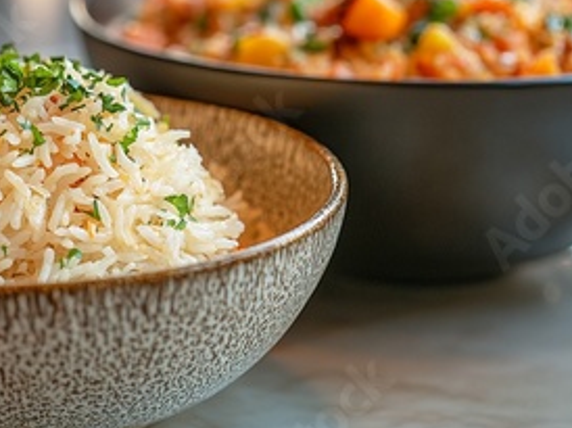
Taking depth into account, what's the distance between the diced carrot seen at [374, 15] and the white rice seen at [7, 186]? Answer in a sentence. Measured in 3D, the distance from the diced carrot seen at [374, 15] to the white rice seen at [7, 186] is 17.6 centimetres.
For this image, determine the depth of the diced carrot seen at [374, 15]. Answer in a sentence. The z-distance from the camera to the diced carrot seen at [374, 15] is 67.3 centimetres.
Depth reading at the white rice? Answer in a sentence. In this image, the depth of the white rice is roughly 53.4 centimetres.
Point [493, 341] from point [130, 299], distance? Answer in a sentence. The distance of point [493, 341] from point [130, 299] is about 14.9 centimetres.
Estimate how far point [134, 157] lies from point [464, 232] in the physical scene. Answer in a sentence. The Euclidean distance from point [464, 232] to point [134, 157] measures 11.1 centimetres.
